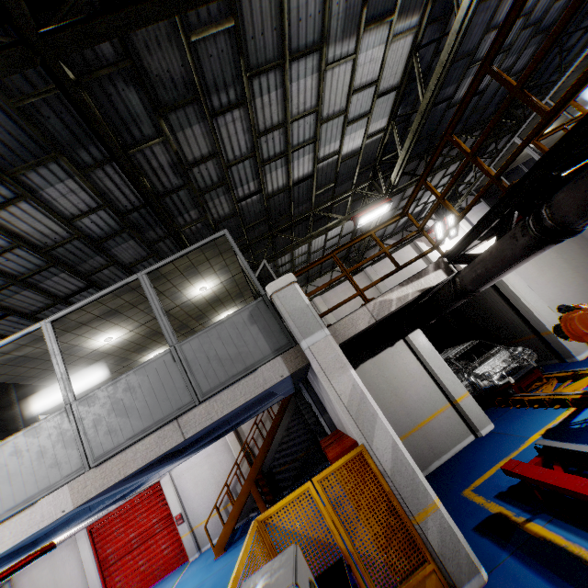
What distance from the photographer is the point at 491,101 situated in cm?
1202

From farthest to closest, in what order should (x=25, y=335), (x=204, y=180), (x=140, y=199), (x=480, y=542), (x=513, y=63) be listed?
(x=513, y=63)
(x=204, y=180)
(x=140, y=199)
(x=25, y=335)
(x=480, y=542)

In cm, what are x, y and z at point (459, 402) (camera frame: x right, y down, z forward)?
(468, 307, 830)

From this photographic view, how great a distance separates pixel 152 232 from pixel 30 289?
3.27 m

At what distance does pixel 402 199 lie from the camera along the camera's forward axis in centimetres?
1567

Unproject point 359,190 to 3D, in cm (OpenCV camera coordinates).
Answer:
(264, -416, 1183)

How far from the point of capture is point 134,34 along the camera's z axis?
14.9 ft

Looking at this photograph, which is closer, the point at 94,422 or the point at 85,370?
the point at 94,422

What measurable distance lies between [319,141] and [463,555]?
31.2ft

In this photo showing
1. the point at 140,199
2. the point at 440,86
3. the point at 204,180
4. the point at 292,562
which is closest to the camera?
the point at 292,562

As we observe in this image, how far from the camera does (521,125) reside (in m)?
12.9

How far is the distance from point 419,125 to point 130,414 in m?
10.2

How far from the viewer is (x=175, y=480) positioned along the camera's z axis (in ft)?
49.4

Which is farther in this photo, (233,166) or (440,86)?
(440,86)

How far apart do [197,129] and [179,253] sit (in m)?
2.72

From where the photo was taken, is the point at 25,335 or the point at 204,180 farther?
the point at 204,180

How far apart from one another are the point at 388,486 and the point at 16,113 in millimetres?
8086

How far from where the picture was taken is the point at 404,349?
9.02m

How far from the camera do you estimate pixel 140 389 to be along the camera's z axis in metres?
5.32

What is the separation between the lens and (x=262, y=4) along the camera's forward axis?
511 centimetres

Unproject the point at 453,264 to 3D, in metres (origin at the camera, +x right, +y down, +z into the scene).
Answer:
(3.22, -0.60, 5.93)

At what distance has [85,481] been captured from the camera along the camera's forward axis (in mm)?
4789

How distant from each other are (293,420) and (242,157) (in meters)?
13.4
